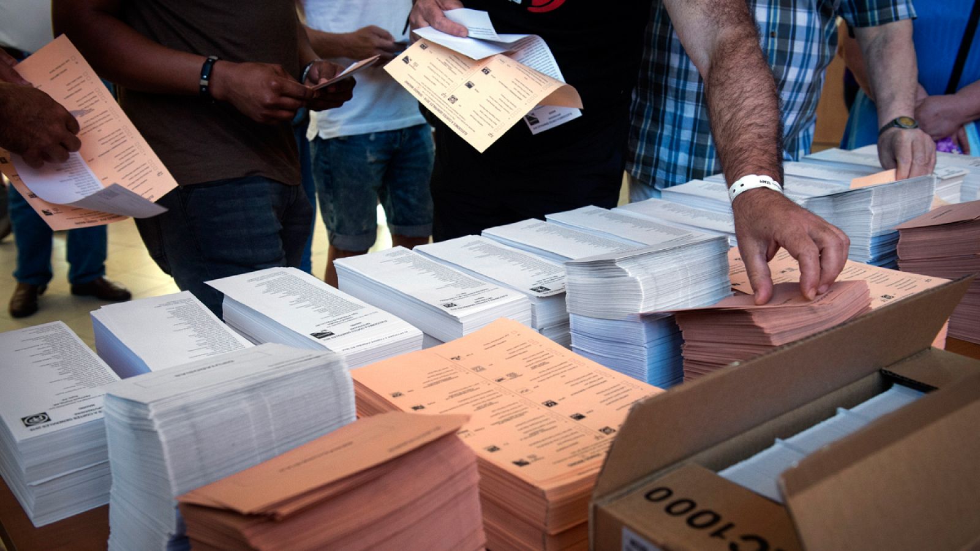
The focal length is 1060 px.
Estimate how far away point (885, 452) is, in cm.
87.8
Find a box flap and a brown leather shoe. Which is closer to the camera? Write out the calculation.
Box flap: at (769, 386), depth ≈ 98.9 cm
Brown leather shoe: at (103, 290), depth ≈ 347.4 cm
Depths: 98.9 < 347.4
Closer: box flap
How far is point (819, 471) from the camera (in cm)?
84.8
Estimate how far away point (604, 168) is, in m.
1.973
